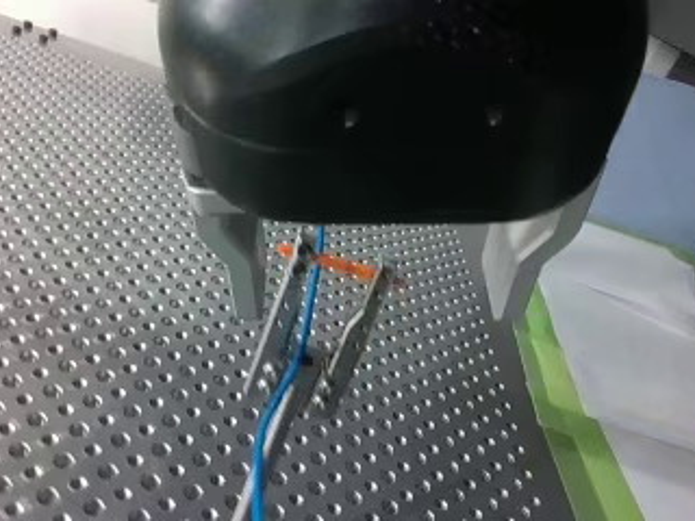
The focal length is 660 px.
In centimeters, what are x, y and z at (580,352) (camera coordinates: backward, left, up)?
(-55.5, -19.4, -7.7)

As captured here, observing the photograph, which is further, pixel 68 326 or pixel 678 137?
pixel 678 137

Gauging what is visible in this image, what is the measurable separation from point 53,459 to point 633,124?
3.575 feet

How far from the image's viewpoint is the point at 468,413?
1.402 feet

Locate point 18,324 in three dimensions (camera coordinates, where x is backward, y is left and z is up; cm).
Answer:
(-35.8, 18.1, -3.5)

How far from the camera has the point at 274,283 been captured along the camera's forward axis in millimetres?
486

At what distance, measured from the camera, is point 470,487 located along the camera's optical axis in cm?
37.6

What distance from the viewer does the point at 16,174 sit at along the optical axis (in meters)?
0.489

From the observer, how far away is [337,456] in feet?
1.169

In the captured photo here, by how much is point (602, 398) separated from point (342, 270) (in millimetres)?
375

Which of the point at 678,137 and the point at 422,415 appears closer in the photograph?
the point at 422,415

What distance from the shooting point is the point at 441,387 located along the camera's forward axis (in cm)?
44.1

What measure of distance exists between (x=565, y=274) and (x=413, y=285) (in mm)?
219

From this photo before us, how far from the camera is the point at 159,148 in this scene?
1.999 feet

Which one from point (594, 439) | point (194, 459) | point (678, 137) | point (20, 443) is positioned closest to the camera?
point (20, 443)

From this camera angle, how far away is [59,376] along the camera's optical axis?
13.29 inches

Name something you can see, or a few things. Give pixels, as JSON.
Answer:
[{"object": "smooth black housing", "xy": [402, 98]}]

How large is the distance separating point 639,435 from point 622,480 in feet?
0.211
